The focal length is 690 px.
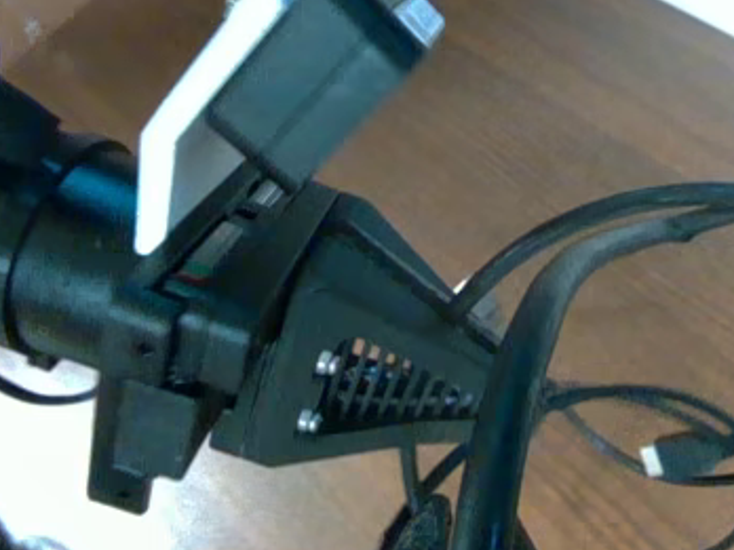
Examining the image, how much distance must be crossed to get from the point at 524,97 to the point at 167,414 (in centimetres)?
54.8

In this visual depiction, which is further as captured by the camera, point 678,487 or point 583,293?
point 583,293

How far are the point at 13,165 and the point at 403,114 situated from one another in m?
0.52

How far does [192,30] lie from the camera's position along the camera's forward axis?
798 millimetres

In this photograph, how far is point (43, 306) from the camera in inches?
6.64

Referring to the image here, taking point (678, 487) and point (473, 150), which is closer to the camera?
point (678, 487)

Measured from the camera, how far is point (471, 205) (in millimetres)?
597

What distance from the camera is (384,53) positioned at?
0.13 metres

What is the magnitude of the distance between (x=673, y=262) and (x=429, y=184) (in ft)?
0.74

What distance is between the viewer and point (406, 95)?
26.39 inches

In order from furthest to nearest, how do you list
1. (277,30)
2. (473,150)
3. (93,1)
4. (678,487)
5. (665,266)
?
(93,1)
(473,150)
(665,266)
(678,487)
(277,30)

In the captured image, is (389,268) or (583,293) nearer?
(389,268)

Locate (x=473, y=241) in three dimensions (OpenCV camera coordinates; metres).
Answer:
(0.092, -0.029, 0.581)

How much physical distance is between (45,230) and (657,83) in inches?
22.14

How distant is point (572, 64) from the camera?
0.63 meters

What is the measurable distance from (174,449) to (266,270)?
4.4 centimetres

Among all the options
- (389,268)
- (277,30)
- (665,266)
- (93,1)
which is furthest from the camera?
(93,1)

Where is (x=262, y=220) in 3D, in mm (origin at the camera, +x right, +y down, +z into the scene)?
(-24, -13, 172)

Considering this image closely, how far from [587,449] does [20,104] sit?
42.4 cm

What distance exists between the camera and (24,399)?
65.1 centimetres

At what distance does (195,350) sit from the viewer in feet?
0.48

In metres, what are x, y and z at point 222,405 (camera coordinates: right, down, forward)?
(-0.035, 0.033, 0.177)

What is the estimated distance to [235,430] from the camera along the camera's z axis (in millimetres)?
182
